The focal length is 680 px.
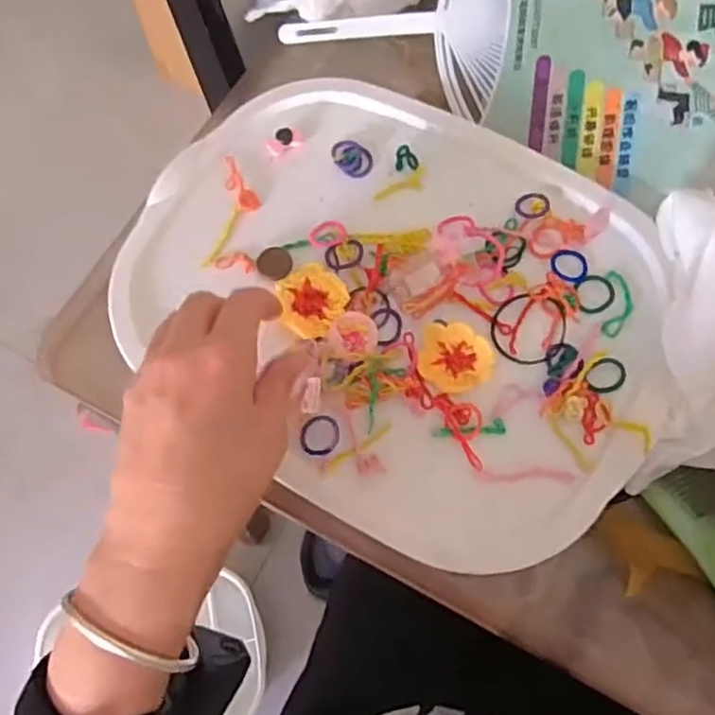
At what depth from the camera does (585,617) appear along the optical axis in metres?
0.354

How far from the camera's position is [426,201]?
1.358 feet

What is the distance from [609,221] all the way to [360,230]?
0.146m

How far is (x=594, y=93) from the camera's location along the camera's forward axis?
41.7cm

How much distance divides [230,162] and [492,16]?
191 mm

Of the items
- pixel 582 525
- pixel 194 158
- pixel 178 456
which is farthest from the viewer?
pixel 194 158

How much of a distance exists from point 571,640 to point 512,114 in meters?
0.313

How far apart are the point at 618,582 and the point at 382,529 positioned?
4.99 inches

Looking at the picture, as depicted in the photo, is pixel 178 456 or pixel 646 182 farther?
pixel 646 182

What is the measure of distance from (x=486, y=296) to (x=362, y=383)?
88mm

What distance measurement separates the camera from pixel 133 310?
1.301 feet

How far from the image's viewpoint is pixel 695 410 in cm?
34.7

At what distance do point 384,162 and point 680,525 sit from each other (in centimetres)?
26.8

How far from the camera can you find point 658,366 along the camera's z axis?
36.5 cm

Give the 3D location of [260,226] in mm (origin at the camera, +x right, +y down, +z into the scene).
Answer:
(-59, -80, 416)

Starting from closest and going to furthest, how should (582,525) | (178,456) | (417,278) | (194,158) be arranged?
(178,456) < (582,525) < (417,278) < (194,158)

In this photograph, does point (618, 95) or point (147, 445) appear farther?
point (618, 95)

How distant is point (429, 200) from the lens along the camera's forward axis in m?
0.414

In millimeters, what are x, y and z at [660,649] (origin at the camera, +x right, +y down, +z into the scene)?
(153, 148, 346)

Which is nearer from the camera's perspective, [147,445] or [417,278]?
[147,445]

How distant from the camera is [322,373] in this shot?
0.379 metres

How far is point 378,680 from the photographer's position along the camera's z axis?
1.942 ft

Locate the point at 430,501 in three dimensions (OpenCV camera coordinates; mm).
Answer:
(38, 75, 355)
